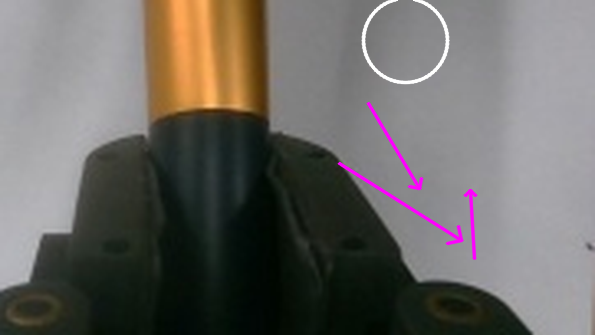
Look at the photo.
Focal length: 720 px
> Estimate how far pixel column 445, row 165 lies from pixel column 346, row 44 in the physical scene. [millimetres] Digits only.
43
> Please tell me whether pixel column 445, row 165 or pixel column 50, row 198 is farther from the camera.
pixel column 445, row 165
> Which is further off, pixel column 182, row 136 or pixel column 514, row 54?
pixel column 514, row 54
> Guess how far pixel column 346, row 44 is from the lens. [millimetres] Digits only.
207
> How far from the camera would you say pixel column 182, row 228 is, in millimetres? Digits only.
83
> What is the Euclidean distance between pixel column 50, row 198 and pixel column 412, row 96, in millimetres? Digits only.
105
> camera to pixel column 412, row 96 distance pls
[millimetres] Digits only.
211
